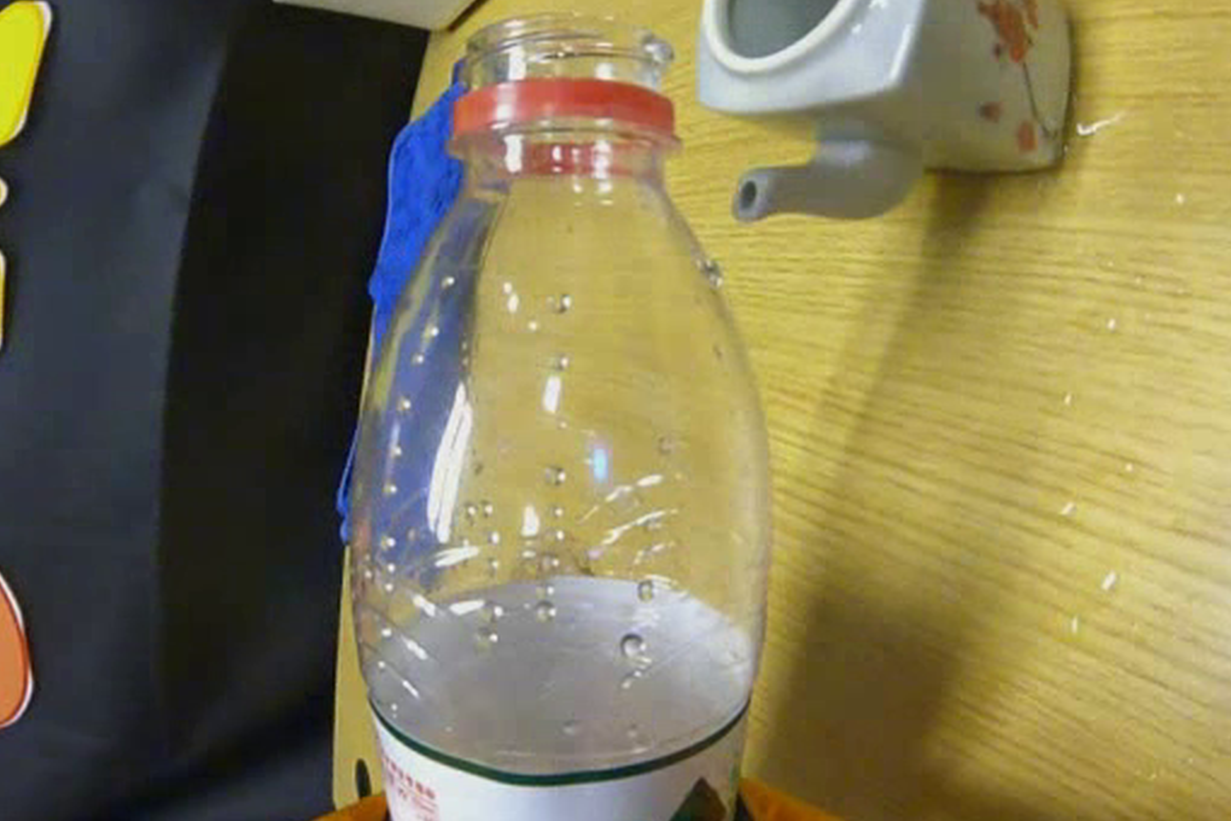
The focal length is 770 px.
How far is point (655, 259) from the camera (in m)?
0.092
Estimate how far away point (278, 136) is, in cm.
54.9
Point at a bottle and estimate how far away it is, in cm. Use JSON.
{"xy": [558, 476], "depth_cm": 8.8}
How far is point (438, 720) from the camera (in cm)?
9.4
